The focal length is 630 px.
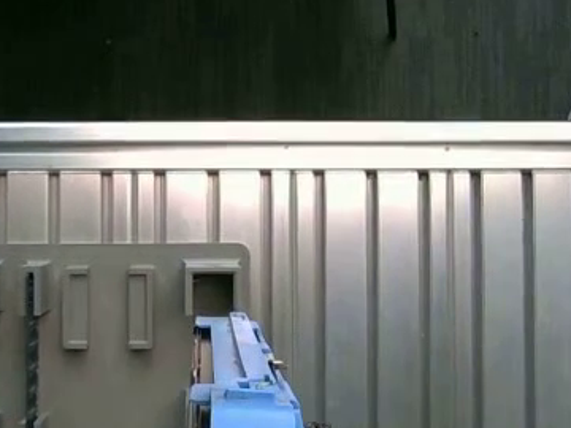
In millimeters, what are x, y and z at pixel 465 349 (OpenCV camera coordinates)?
(133, 101, 491)

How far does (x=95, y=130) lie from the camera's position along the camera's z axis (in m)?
0.449

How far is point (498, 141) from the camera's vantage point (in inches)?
19.42

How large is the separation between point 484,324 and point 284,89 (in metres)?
0.843

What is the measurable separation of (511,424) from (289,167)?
25.4 centimetres

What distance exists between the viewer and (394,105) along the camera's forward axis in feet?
4.206

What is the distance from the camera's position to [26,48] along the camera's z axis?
1.198 meters

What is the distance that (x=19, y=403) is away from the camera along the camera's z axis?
1.436 ft

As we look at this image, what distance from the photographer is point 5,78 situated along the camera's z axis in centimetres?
119.3

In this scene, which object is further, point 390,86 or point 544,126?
point 390,86

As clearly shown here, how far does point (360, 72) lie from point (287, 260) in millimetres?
873

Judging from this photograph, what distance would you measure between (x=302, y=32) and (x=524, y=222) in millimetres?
856

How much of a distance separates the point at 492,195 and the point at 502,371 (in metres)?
0.132

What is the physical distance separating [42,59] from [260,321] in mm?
951

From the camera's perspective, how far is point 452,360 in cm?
48.9

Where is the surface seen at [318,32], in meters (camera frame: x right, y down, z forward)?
(0.063, -0.362, 1.262)

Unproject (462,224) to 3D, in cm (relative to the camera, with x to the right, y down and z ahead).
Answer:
(13.1, 0.7, 49.1)

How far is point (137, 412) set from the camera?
1.471ft

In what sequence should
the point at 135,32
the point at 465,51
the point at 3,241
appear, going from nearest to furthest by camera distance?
the point at 3,241
the point at 135,32
the point at 465,51

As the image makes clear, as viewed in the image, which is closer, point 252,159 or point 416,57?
point 252,159

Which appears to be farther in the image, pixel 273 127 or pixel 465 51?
pixel 465 51

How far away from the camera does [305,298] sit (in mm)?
475

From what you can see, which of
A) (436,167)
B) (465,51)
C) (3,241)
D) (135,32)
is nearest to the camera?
(3,241)
